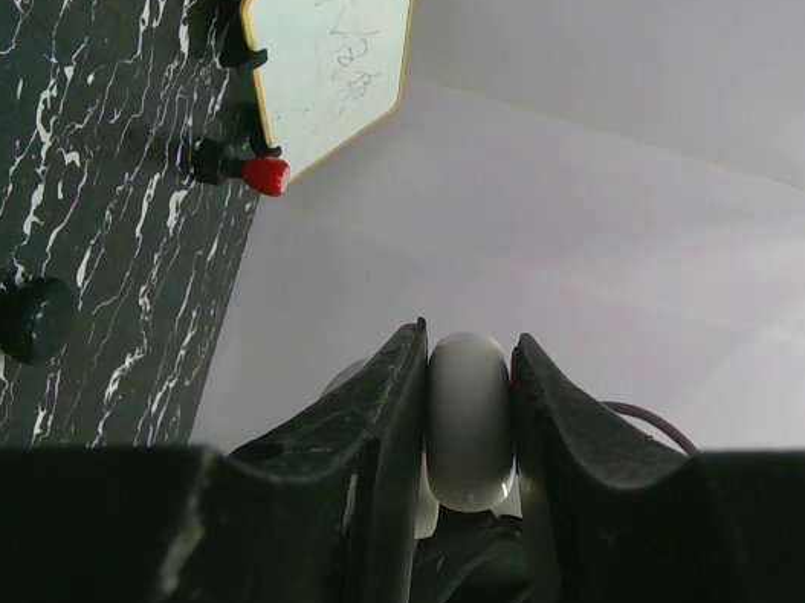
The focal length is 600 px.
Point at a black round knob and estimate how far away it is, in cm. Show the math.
Location: (38, 310)
Edge pixels: (37, 278), (37, 362)
Span in the image = 362 - 278 = 84 px
Physical span ≈ 4.6 cm
Distance = focal length * physical span / span in the image = 600 * 4.6 / 84 = 32.9 cm
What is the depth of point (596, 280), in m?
0.84
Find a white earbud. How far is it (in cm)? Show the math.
Location: (471, 411)
Edge pixels: (465, 333), (472, 510)
Span in the image = sqrt((472 - 465)^2 + (510 - 333)^2) = 177 px
Physical span ≈ 3.9 cm
Distance = focal length * physical span / span in the image = 600 * 3.9 / 177 = 13.2 cm
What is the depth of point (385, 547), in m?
0.08
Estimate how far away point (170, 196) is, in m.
0.49
